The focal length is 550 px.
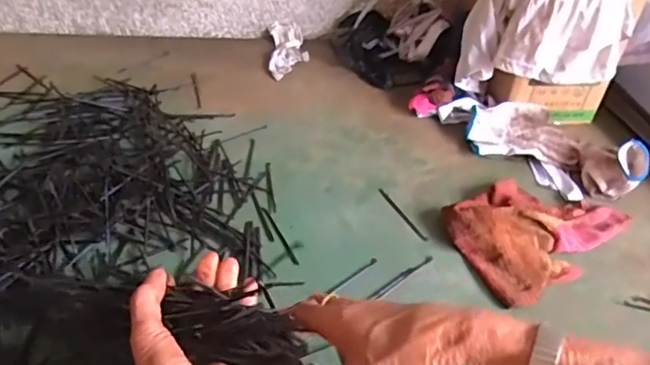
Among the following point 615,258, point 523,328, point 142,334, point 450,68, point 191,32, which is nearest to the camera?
point 523,328

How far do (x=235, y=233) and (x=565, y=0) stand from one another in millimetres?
554

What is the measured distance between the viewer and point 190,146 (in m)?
0.815

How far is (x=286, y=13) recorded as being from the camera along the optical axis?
110.1 cm

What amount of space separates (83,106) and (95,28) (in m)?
0.289

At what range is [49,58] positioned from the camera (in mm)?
974

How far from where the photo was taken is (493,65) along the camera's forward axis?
2.819 ft

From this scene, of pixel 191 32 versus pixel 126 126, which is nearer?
pixel 126 126

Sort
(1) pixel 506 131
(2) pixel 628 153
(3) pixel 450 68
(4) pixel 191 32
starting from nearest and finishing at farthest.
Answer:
(2) pixel 628 153
(1) pixel 506 131
(3) pixel 450 68
(4) pixel 191 32

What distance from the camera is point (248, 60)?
40.59 inches

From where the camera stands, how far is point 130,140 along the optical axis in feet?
2.678

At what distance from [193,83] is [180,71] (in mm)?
50

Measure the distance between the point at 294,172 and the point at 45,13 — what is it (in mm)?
619

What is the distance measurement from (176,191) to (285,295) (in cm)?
22.2

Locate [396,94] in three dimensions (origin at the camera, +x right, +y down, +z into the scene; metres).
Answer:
(0.123, -0.152, 0.960)

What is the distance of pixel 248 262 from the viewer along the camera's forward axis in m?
0.654

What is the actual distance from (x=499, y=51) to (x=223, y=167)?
1.475 feet

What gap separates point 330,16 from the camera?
1.117 m

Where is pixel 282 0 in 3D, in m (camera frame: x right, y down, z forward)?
(-0.084, -0.356, 1.084)

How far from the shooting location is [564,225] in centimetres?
72.4

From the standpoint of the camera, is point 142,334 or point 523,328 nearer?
point 523,328

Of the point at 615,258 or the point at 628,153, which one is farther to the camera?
the point at 628,153

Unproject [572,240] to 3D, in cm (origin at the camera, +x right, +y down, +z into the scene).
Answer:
(31.9, 7.4, 71.3)
